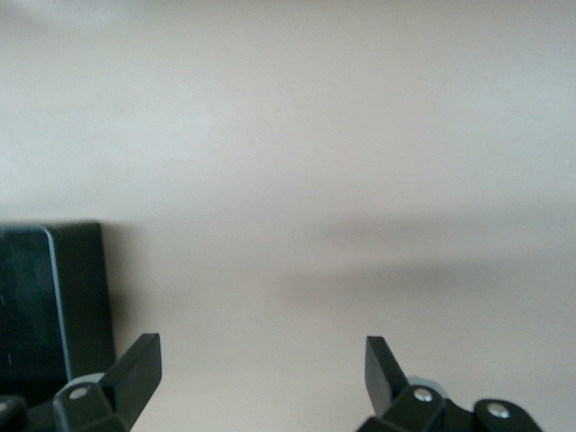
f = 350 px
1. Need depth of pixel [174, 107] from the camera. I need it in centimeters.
43.8cm
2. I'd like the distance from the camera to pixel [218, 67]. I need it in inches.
16.9in
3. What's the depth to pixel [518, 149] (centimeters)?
42.0cm
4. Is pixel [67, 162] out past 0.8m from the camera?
no
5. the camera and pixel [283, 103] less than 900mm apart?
yes
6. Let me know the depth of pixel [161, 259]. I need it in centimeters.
46.6cm
